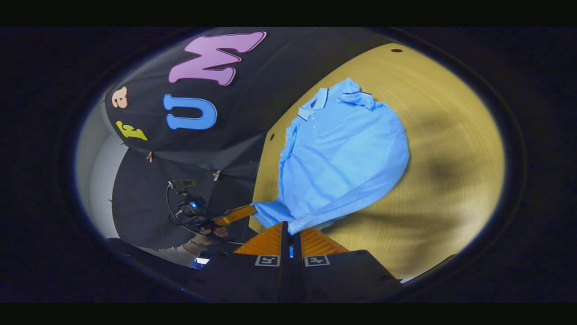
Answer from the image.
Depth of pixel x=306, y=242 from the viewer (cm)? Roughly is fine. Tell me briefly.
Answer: Pixel x=306, y=242 has a depth from the camera of 10 centimetres.
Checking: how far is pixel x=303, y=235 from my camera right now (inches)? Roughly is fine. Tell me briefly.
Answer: Along the camera's viewing axis, pixel x=303, y=235 is 4 inches out.
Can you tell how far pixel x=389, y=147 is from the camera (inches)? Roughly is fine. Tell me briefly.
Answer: From the viewpoint of this photo, pixel x=389, y=147 is 7 inches away.
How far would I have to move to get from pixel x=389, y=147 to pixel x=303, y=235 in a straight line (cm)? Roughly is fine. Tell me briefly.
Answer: The 3D distance between pixel x=389, y=147 and pixel x=303, y=235 comes to 19 centimetres.
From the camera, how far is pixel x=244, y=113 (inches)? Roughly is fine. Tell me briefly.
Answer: The camera sees pixel x=244, y=113 at a depth of 27 inches.
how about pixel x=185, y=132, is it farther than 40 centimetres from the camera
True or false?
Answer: true
